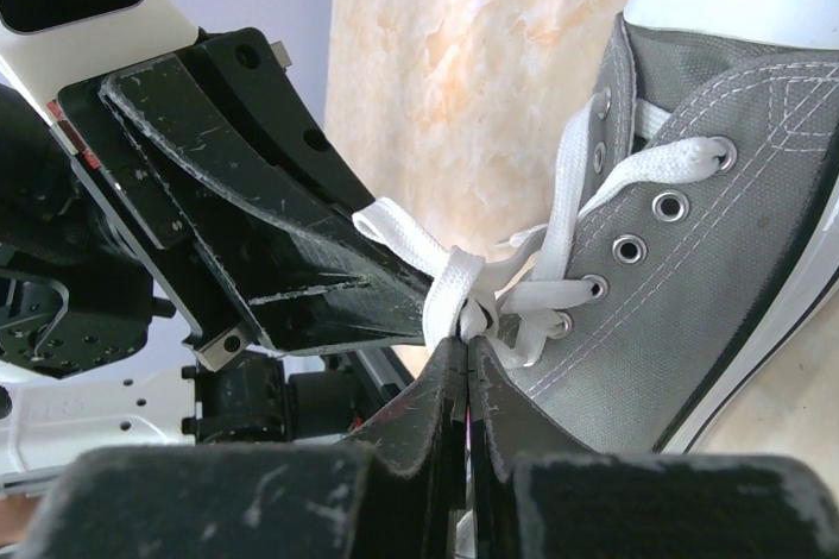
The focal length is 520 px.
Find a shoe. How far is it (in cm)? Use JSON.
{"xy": [744, 143], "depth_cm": 12.1}
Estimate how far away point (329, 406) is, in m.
0.473
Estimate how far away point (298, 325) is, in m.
0.182
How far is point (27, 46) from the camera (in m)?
0.143
